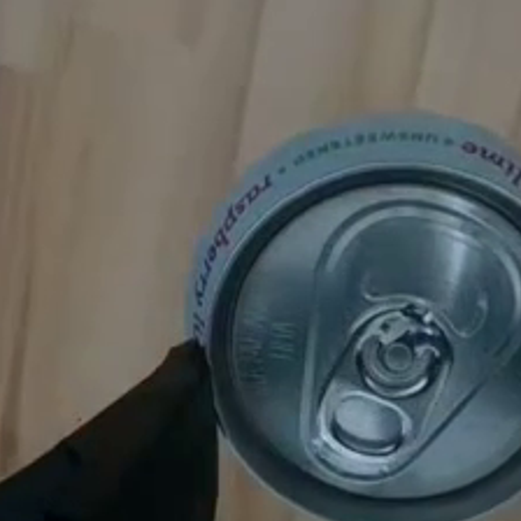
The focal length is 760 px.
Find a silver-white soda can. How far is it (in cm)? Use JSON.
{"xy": [394, 324], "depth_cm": 10.1}
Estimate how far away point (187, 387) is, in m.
0.090
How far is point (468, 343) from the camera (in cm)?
10.1
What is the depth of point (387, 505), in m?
0.106
